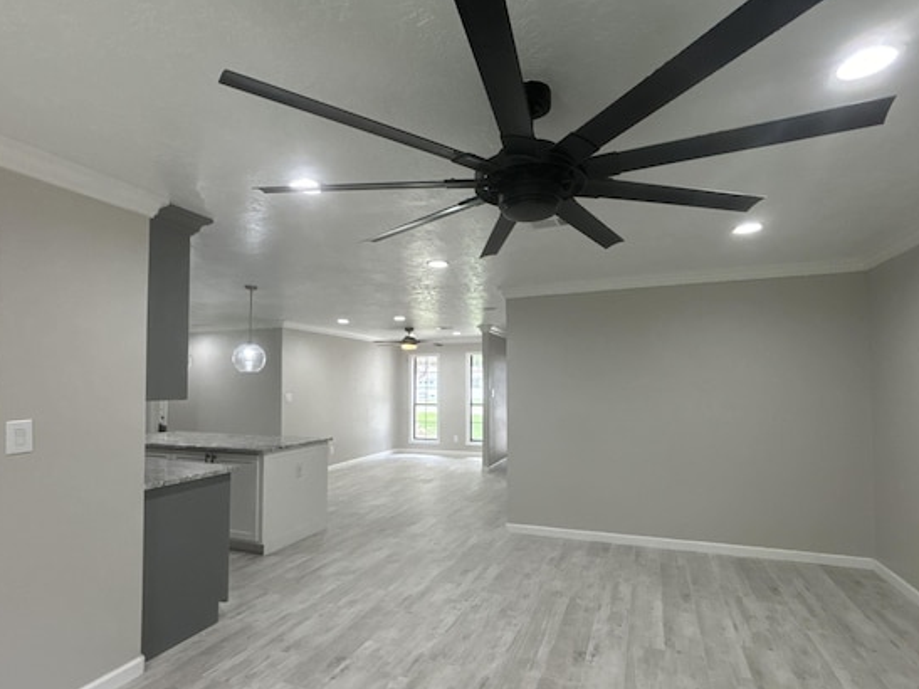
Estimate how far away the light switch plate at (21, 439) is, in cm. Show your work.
Endpoints: (18, 419), (18, 454)
Real span ~ 13.9 cm
Span in the image = 454 - 419 = 35 px
Focal length ~ 500 px
Distance = focal length * real span / span in the image = 500 * 13.9 / 35 = 198.6 cm
